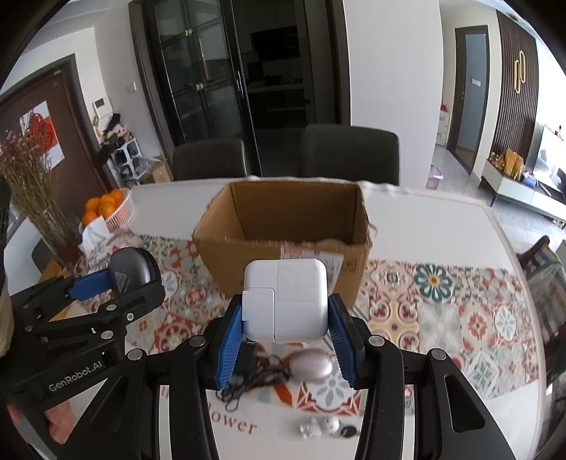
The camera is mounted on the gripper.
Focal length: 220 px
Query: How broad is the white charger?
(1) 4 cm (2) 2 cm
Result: (1) 4 cm
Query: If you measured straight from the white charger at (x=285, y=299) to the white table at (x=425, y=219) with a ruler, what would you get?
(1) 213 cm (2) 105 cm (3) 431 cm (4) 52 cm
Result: (4) 52 cm
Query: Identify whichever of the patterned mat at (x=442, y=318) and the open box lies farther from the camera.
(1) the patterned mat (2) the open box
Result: (2) the open box
